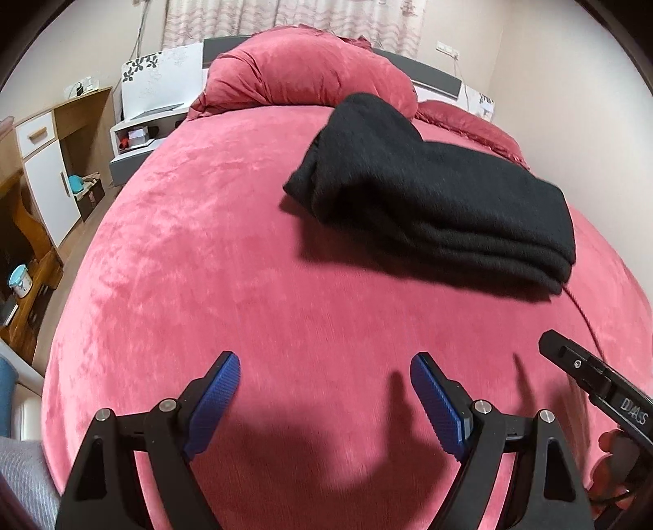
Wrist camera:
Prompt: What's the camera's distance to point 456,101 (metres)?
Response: 1.418m

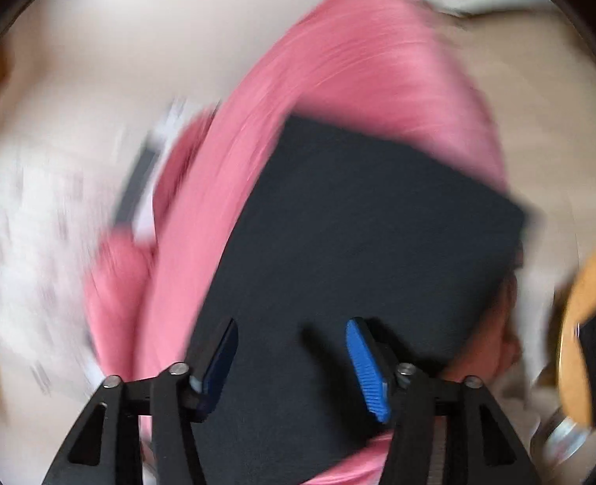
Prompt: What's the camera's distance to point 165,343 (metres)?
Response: 0.469m

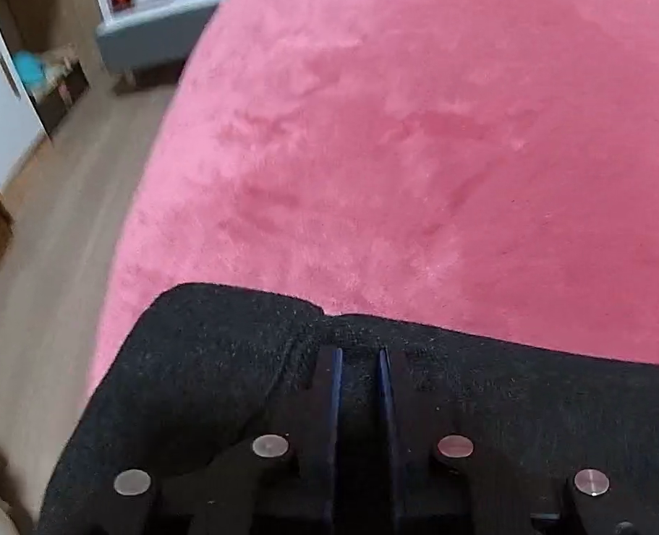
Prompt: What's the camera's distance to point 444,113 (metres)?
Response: 0.233m

